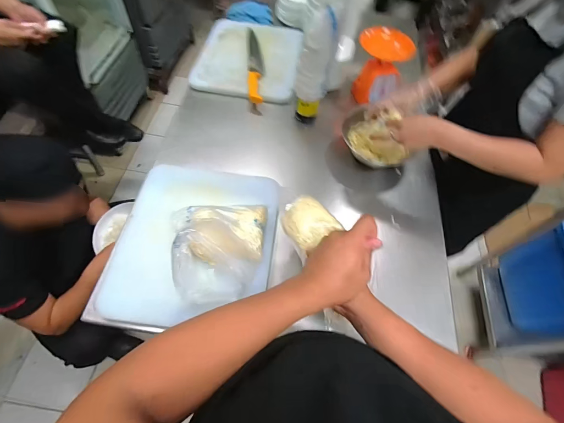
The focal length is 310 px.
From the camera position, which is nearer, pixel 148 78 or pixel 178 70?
pixel 148 78

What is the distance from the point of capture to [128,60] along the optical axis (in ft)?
5.784

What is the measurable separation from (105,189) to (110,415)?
181.2 centimetres

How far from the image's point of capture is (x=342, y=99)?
1056 millimetres

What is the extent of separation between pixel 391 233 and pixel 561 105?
408 millimetres

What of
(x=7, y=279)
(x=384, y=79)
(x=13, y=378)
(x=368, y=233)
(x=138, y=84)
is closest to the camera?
(x=368, y=233)

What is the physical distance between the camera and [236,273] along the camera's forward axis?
56.3 centimetres

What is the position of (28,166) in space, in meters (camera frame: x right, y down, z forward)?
(-0.644, -0.114, 0.779)

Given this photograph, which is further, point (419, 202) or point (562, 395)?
point (562, 395)

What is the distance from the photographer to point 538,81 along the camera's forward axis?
59.9 centimetres

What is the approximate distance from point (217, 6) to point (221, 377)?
8.846 feet

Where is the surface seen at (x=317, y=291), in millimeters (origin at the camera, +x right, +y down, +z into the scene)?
(47, 105, 402)

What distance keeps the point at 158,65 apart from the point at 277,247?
185.7 centimetres

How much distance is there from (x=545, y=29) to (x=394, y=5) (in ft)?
6.205

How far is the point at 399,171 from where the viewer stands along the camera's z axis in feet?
2.878

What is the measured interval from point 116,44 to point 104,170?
0.688 m

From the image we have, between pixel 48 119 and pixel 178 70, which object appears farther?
pixel 178 70

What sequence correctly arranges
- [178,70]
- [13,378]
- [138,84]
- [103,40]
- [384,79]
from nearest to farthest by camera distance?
[384,79] → [13,378] → [103,40] → [138,84] → [178,70]

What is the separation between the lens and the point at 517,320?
1433mm

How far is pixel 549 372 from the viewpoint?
1.357 metres

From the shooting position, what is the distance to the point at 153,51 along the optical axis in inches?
76.82

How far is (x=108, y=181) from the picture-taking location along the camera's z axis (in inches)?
71.46

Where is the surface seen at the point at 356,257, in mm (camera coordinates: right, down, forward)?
(98, 61, 403)
